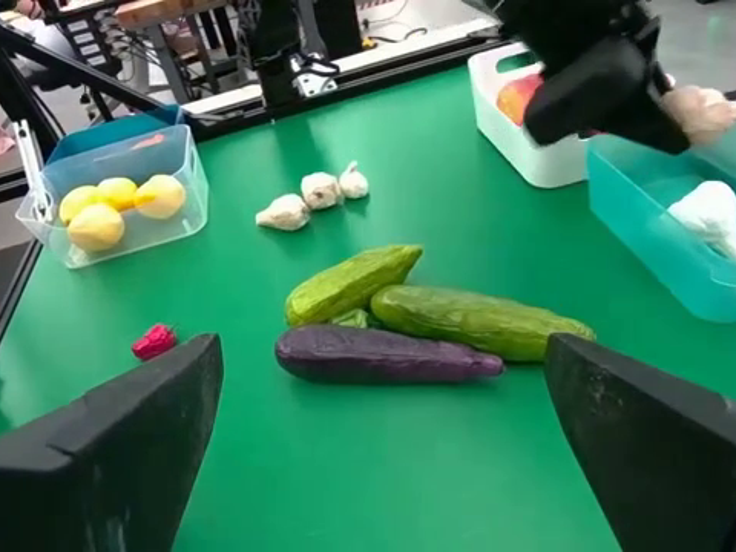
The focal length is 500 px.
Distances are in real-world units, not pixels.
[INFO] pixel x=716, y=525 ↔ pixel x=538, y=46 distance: 33.5 centimeters
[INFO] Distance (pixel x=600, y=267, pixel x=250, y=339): 31.4 centimeters
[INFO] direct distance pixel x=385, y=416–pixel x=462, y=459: 6.3 centimeters
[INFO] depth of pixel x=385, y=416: 36.8 centimeters
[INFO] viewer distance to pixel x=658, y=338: 37.5 centimeters
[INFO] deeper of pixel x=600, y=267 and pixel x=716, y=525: Pixel x=600, y=267
